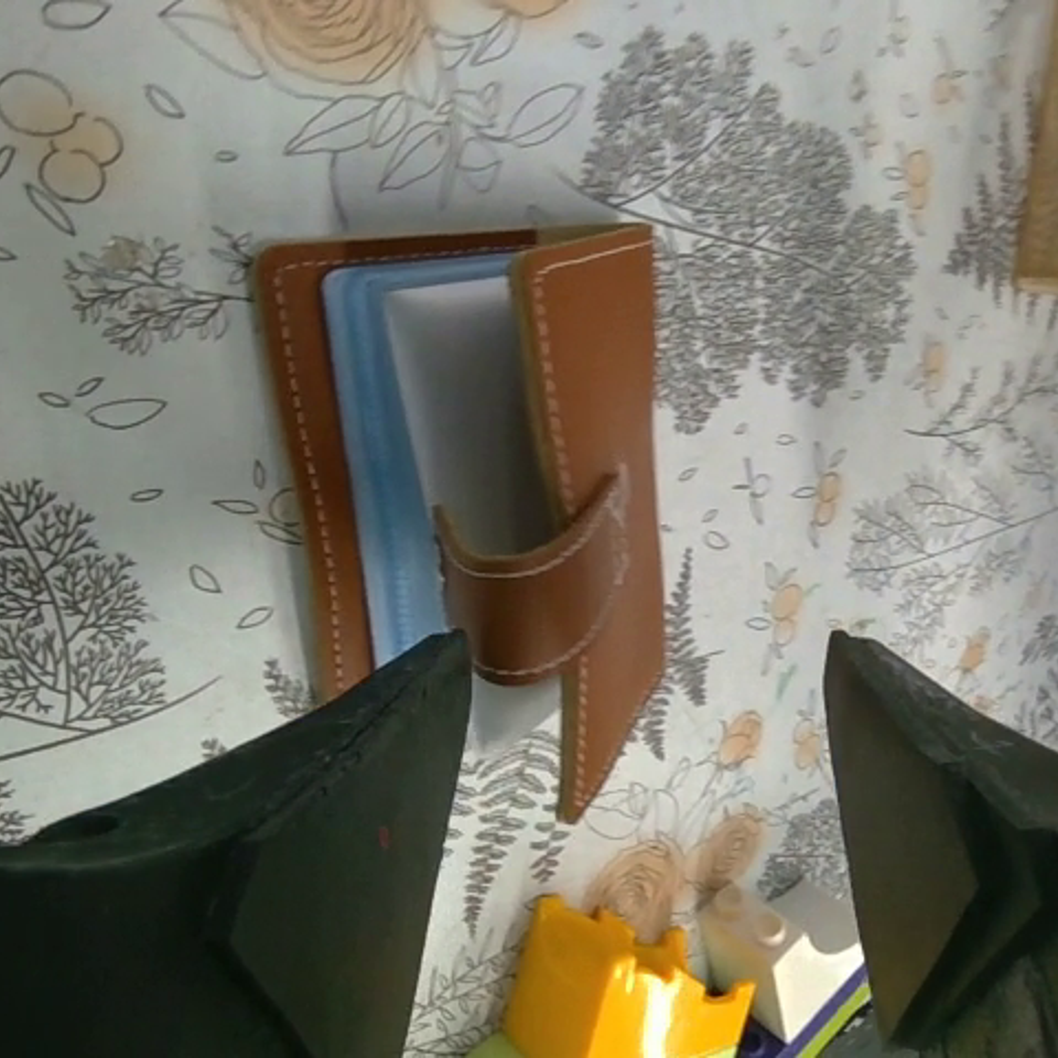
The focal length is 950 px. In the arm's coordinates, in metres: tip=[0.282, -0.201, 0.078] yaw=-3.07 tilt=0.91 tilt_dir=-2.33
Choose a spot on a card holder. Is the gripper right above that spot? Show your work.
Card holder: pixel (554, 605)
Where the gripper would land: (591, 630)
Error right in the picture ≈ -0.008 m
Error up in the picture ≈ 0.008 m
Picture right, in the arm's axes = (cos(yaw), sin(yaw)) = (cos(-3.07), sin(-3.07)) = (-0.997, -0.072)
Picture up, in the arm's axes = (-sin(yaw), cos(yaw)) = (0.072, -0.997)
Move = error right × picture right + error up × picture up = -0.008 × (-0.997, -0.072) + 0.008 × (0.072, -0.997) = (0.009, -0.007) m
Target = tip + move = (0.282, -0.201) + (0.009, -0.007) = (0.291, -0.208) m
Length of the move = √(0.009² + (-0.007)²) = 0.011 m
Lined up (within 0.02 m)? 0.011 < 0.02, so yes
